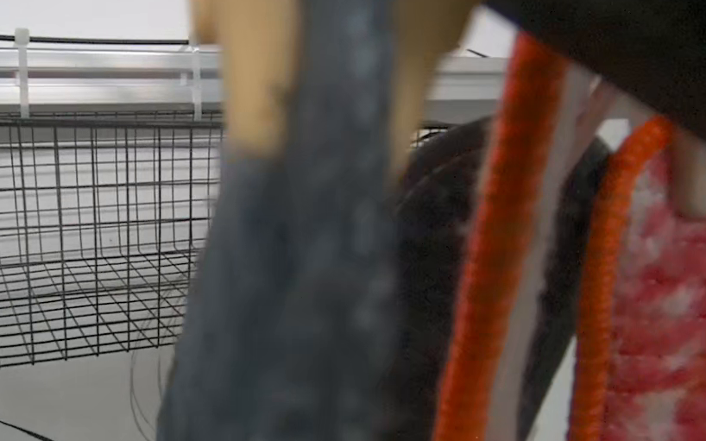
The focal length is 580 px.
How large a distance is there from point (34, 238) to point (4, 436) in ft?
0.485

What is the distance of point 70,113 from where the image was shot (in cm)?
32.6

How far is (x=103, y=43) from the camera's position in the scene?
1.082 feet

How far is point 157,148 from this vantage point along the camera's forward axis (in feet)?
1.253

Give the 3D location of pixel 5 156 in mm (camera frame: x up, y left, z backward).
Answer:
(40, 206, -314)

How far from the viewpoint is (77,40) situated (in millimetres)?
320

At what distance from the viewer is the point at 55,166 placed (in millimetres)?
341

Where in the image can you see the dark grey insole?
(279, 365)

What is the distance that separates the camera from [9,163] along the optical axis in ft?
1.040

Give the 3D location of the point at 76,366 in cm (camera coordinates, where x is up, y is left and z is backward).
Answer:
(-10.2, 20.5, -39.3)

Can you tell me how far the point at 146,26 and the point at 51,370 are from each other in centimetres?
23.8

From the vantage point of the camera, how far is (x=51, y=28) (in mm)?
336

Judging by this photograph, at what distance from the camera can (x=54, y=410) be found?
38.6 centimetres
